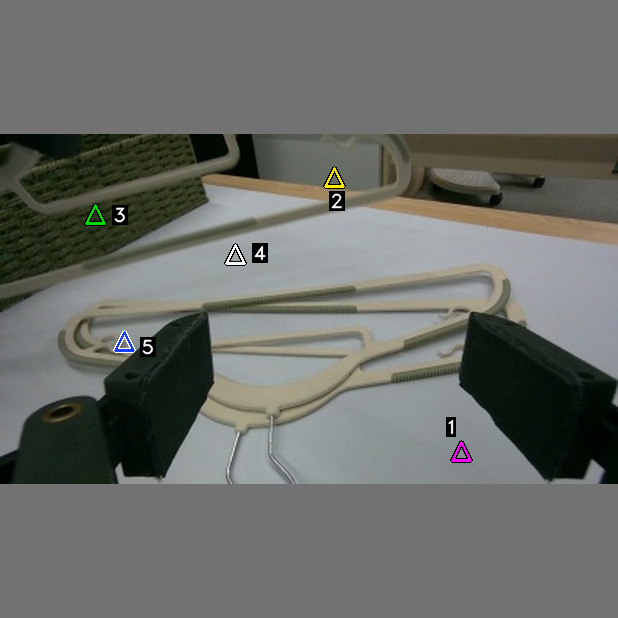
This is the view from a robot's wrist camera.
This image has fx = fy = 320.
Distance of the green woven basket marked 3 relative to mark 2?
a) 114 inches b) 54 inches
b) 54 inches
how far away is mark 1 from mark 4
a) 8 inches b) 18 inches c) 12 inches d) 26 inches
c) 12 inches
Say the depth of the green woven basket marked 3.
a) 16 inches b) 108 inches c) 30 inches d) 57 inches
a) 16 inches
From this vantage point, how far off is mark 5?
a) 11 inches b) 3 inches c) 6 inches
a) 11 inches
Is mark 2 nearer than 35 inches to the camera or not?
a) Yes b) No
b) No
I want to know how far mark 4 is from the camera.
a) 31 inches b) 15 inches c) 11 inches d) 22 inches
b) 15 inches
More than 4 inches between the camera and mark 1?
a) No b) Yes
b) Yes
